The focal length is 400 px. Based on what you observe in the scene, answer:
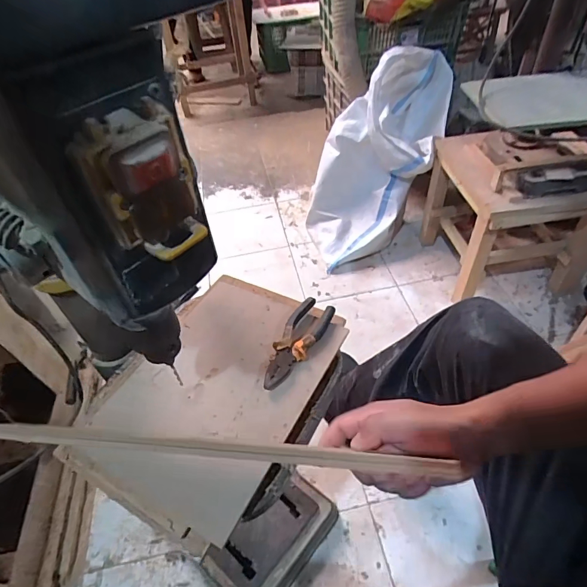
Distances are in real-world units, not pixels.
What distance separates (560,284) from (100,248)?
52.43 inches

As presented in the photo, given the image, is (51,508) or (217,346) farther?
(51,508)

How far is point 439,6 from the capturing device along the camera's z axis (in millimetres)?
1244

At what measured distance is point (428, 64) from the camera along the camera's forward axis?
126.7 cm

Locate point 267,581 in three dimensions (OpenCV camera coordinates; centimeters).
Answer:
(-4.9, 53.8, 75.0)

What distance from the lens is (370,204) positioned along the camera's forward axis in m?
1.398

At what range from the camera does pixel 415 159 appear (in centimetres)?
117.1

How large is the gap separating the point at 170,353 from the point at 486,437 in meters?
0.298

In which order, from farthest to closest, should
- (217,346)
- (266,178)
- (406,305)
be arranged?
1. (266,178)
2. (406,305)
3. (217,346)

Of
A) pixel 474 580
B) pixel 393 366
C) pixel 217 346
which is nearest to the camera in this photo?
pixel 217 346

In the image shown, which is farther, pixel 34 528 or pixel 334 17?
pixel 334 17

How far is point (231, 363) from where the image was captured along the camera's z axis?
1.644ft

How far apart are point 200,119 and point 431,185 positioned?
182.8 cm

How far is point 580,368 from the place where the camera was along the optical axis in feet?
1.265

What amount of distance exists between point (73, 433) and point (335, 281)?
1007 mm

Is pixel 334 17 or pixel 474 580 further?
pixel 334 17

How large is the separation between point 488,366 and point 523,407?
0.118m

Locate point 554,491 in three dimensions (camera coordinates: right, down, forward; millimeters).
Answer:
(270, 204, 415)

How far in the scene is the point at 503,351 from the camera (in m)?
0.481

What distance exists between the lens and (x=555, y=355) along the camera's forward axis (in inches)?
18.63

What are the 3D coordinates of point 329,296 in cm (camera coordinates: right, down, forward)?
(11.6, 1.1, 129.0)

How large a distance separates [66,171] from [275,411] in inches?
13.72

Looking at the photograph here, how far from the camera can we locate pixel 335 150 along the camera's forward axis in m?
1.378
